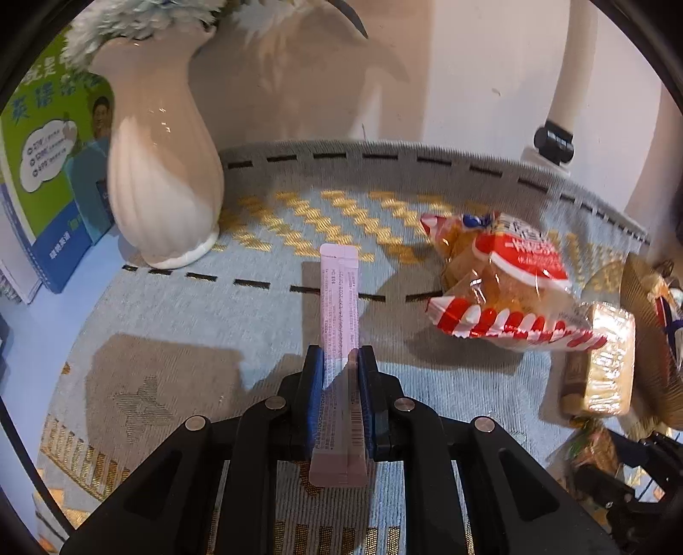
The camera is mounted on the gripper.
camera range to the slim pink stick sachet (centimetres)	14
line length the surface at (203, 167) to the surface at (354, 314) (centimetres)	13
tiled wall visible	No
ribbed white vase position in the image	(161, 179)
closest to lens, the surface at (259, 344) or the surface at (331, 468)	surface at (331, 468)
